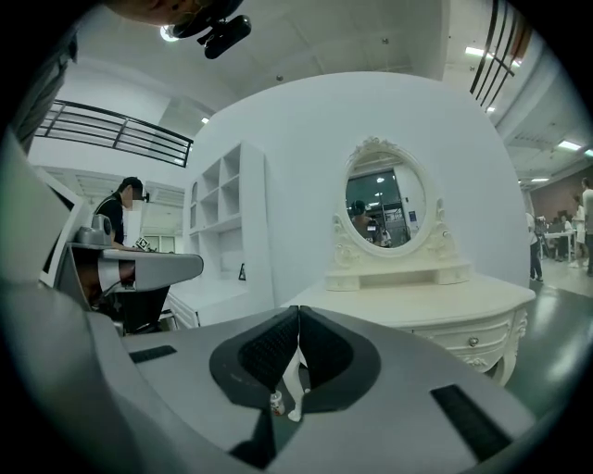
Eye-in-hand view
The vector from the surface at (384, 302) to the surface at (378, 290) has a length of 0.145 m.
The vector from the surface at (233, 165) to the surface at (246, 196) has a length of 0.484 m.
The vector from the surface at (334, 309) to the surface at (355, 165) has a length of 0.805 m.
Between the surface at (246, 196) and the surface at (233, 165), the one that comes first in depth is the surface at (246, 196).
Along the viewing axis, the surface at (188, 136) lies beyond the surface at (384, 302) by 2.045 m.
